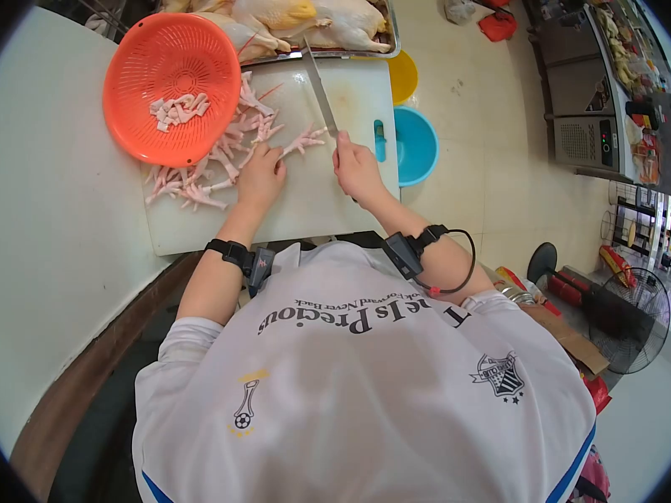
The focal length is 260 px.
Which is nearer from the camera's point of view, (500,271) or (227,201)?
(227,201)

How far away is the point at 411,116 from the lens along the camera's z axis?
3.489ft

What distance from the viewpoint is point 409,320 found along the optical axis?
256 millimetres

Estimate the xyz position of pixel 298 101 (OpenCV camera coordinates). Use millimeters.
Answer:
(-80, -319, 475)

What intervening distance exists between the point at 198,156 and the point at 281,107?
0.201m

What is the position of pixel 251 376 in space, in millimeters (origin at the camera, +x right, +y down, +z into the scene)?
(-74, 110, 199)

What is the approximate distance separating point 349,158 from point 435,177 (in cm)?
124.5

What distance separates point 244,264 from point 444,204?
1.420 meters

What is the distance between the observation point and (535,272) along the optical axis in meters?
1.805

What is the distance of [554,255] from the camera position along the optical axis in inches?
71.92

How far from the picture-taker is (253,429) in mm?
150

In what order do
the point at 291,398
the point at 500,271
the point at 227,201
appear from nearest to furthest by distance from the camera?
the point at 291,398 → the point at 227,201 → the point at 500,271

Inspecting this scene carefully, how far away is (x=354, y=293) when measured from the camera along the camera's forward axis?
1.066 feet

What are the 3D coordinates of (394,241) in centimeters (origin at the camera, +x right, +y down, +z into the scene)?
(8.6, -1.5, 37.1)

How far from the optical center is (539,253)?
71.53 inches

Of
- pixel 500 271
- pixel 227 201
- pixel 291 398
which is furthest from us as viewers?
pixel 500 271

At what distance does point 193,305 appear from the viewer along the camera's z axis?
1.105ft

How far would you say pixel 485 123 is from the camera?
53.11 inches

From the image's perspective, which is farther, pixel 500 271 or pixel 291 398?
pixel 500 271

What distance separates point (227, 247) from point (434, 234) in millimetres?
330

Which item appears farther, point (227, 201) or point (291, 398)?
point (227, 201)

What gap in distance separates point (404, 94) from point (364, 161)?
32.54 inches

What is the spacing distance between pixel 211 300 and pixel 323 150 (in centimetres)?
36.9
